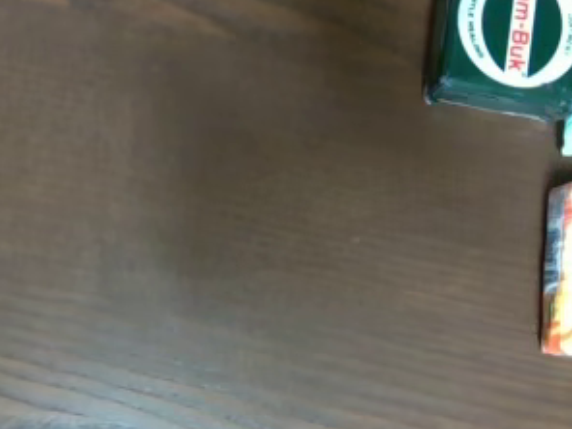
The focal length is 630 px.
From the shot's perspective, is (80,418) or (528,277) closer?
(80,418)

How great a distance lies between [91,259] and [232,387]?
0.085 m

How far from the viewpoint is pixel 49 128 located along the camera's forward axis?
0.924 feet

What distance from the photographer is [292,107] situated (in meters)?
0.293

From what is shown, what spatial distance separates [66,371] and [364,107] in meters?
0.179

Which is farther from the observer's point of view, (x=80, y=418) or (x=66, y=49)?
(x=66, y=49)

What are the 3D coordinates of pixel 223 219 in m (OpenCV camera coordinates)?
(-0.029, 0.003, 0.282)

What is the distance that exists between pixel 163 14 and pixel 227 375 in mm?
168

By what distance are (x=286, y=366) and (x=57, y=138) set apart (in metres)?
0.146

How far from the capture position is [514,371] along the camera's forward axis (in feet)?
0.930

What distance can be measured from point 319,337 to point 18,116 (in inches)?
6.64

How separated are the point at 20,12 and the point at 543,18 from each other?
9.13 inches

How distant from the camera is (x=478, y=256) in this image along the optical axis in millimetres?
290

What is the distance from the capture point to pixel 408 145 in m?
0.295

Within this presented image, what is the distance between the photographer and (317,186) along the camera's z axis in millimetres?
289

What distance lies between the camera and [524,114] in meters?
0.298

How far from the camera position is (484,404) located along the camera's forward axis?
280mm

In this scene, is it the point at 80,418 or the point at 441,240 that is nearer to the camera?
the point at 80,418

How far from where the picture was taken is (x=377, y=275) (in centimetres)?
28.5

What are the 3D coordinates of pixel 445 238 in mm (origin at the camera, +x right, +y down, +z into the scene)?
(72, 12, 290)

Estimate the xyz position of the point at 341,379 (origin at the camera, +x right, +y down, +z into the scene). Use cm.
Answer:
(2.4, 7.4, 27.6)
